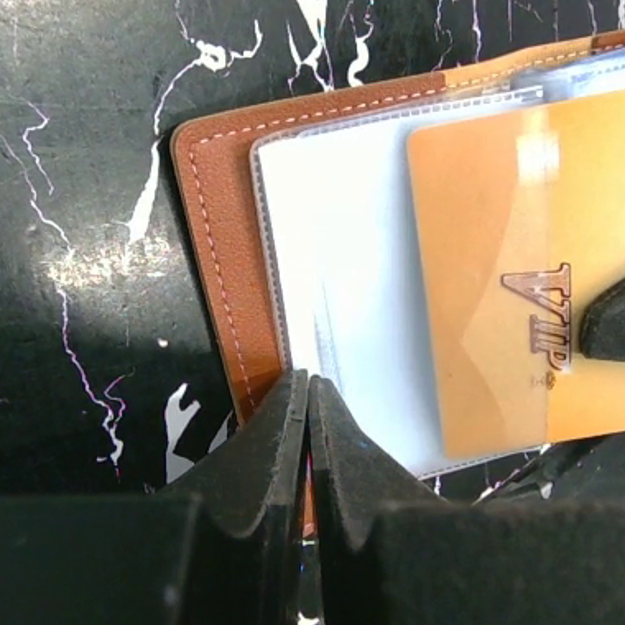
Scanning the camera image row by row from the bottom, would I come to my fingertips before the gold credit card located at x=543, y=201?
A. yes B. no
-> A
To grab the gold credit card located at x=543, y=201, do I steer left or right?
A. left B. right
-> B
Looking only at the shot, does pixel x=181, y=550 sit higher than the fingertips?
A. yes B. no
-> B
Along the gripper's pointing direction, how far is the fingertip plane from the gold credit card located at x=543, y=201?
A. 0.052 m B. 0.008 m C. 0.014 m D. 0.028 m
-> D
